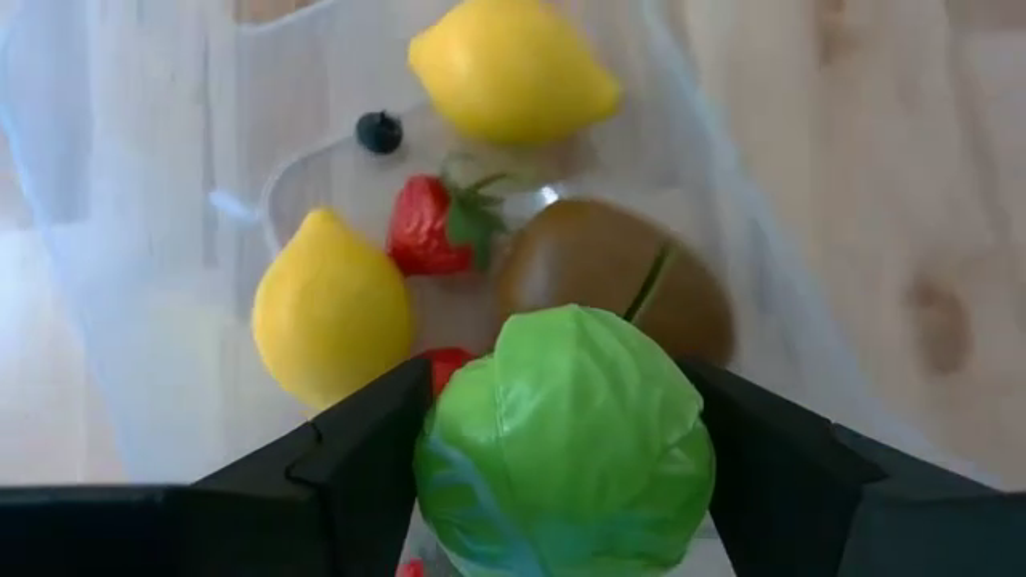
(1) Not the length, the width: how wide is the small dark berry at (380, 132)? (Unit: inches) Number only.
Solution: 0.6
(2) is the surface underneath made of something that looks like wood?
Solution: yes, it looks like light wood
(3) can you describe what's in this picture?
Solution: a black gripper holds a round, leafy-looking green ball over a clear plastic container or bag with yellow lemons, red strawberries, a small dark berry and a brown rounded fruit, all on a wooden surface.
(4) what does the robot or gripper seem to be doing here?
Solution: it seems to be picking up or putting down pieces of toy-looking produce at a clear plastic container or bag.
